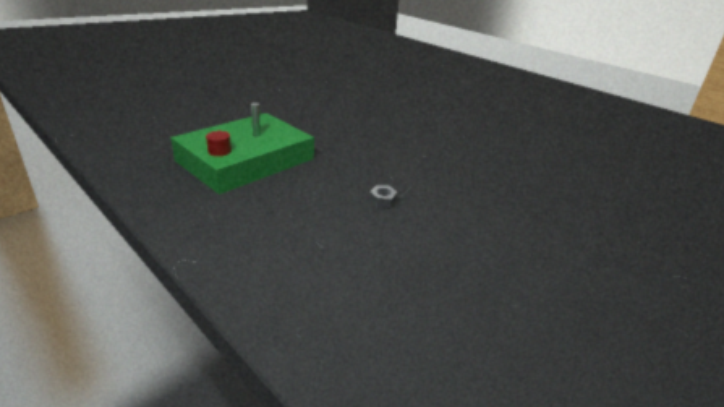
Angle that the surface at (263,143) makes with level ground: 2 deg
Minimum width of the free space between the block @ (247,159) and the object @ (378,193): 11 centimetres
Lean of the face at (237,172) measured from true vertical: 1 deg
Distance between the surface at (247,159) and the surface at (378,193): 15 centimetres
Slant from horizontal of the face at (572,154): 0 deg
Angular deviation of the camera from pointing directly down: 57 deg
